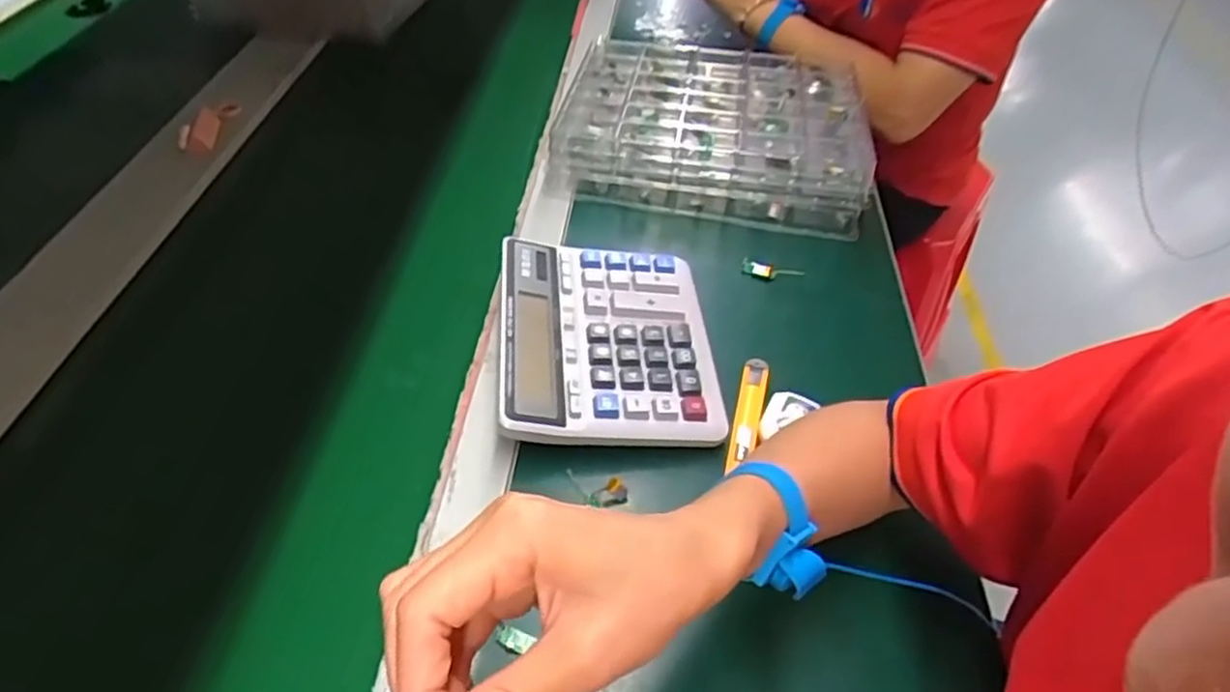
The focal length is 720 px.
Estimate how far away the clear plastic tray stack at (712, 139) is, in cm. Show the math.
Edges: (559, 109), (876, 163)
Real span ~ 33.6 cm
Span in pixels = sqrt((876 - 559)**2 + (163 - 109)**2) = 322 px
Depth = focal length * real span / span in pixels = 720 * 33.6 / 322 = 75.1 cm
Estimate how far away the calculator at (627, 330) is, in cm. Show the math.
Edges: (497, 341), (710, 343)
Real span ~ 15.9 cm
Span in pixels = sqrt((710 - 497)**2 + (343 - 341)**2) = 213 px
Depth = focal length * real span / span in pixels = 720 * 15.9 / 213 = 53.7 cm
